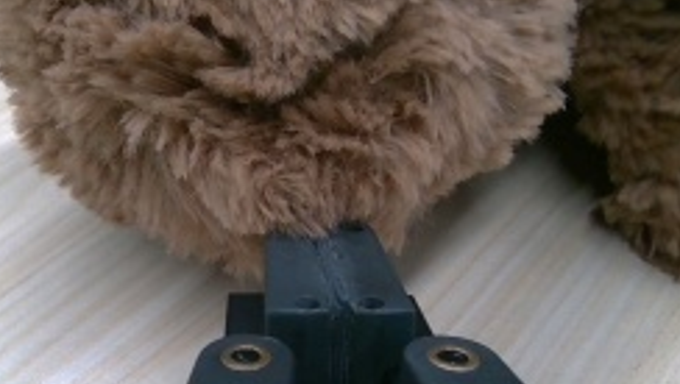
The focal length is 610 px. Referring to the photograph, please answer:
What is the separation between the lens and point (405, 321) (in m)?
0.082

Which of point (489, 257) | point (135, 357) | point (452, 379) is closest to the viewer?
point (452, 379)

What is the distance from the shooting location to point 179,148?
106mm

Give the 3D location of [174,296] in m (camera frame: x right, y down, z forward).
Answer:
(-0.045, 0.028, 0.159)

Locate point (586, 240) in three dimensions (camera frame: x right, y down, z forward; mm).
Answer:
(66, 14, 173)

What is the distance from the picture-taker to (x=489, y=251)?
17.0 cm

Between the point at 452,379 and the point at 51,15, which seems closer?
the point at 452,379

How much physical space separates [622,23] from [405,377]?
129 mm

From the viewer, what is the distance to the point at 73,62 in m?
0.099

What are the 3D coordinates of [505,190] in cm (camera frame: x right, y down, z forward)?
(4.9, 0.0, 19.0)

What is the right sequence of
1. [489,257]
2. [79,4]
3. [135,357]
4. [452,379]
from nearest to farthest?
1. [452,379]
2. [79,4]
3. [135,357]
4. [489,257]

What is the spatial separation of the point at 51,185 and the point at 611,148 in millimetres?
173

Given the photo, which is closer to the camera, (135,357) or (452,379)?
(452,379)

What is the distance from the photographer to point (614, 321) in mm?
153

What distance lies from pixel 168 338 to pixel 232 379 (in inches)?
3.46

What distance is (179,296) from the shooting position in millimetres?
159

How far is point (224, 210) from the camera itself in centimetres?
10.9

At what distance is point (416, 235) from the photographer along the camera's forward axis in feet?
0.575

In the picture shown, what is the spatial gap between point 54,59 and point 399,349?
76 millimetres

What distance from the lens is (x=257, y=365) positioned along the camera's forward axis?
7.1 cm

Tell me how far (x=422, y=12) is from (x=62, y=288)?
0.122 m

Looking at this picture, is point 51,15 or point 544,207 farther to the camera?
point 544,207

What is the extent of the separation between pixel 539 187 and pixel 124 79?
0.133 m
